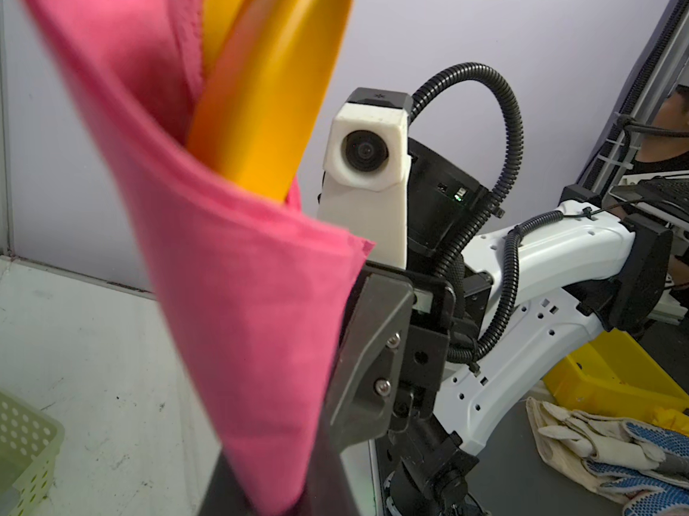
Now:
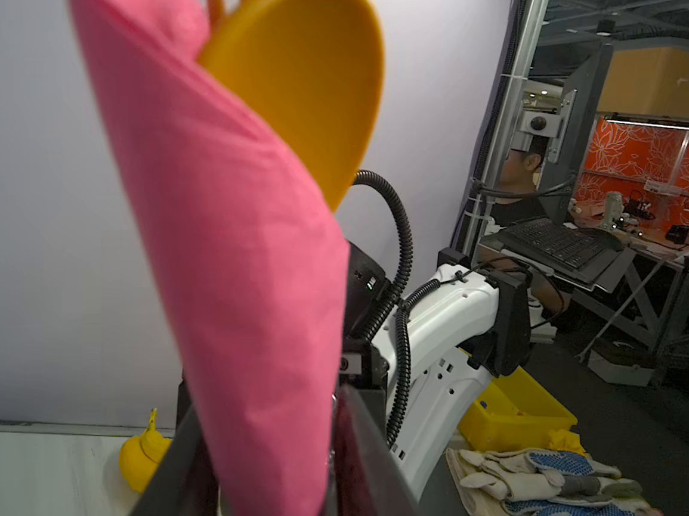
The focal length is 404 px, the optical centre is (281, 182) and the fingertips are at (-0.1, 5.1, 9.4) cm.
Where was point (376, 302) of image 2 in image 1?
[469, 212]
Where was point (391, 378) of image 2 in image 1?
[494, 293]
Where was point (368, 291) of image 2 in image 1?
[457, 202]
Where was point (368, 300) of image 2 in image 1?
[458, 210]
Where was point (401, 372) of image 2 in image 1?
[505, 290]
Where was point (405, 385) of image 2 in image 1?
[508, 304]
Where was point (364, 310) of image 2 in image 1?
[454, 219]
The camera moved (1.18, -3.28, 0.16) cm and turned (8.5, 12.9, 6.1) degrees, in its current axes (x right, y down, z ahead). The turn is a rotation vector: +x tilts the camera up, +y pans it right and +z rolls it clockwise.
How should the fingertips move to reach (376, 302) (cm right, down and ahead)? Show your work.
Match in image 1: (469, 212)
Lens distortion: small, but non-square pixels can throw off triangulation
Depth ~ 28.5 cm
Right of the camera ~ 6.7 cm
Down from the camera ~ 8.0 cm
From the fingertips = (right, down, depth) - fingertips = (6.7, 8.0, 28.5) - (-0.1, 5.1, 9.4) = (6.8, 2.9, 19.1) cm
Between the fingers? no
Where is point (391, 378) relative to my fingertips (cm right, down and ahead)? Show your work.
Match in image 1: (494, 293)
Lens distortion: small, but non-square pixels can throw off triangulation
Depth ~ 32.3 cm
Right of the camera ~ 8.9 cm
Down from the camera ~ 14.7 cm
From the fingertips = (right, down, depth) - fingertips = (8.9, 14.7, 32.3) - (-0.1, 5.1, 9.4) = (9.0, 9.6, 22.9) cm
Between the fingers? no
